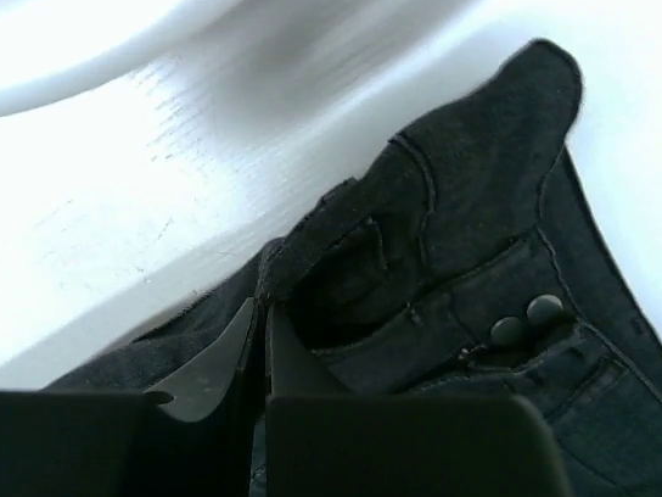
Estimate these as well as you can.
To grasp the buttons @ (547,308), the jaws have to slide right.
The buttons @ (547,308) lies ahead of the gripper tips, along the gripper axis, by 42 millimetres.
